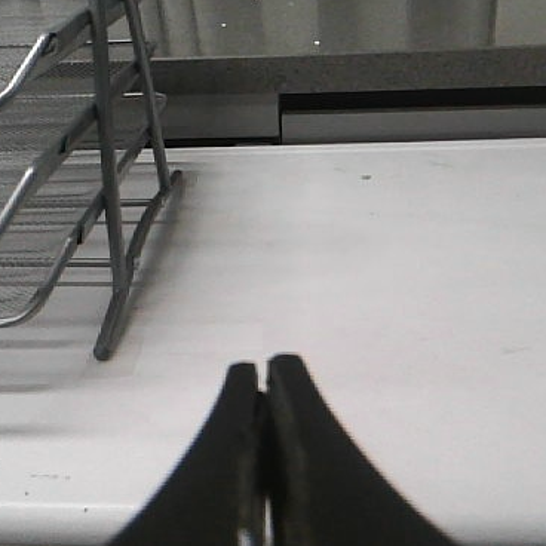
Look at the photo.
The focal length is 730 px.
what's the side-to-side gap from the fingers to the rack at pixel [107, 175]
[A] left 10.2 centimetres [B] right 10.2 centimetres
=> [A] left 10.2 centimetres
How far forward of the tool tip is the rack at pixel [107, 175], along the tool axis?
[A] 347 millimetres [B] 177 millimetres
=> [A] 347 millimetres
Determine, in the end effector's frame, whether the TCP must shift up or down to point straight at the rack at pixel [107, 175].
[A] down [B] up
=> [A] down
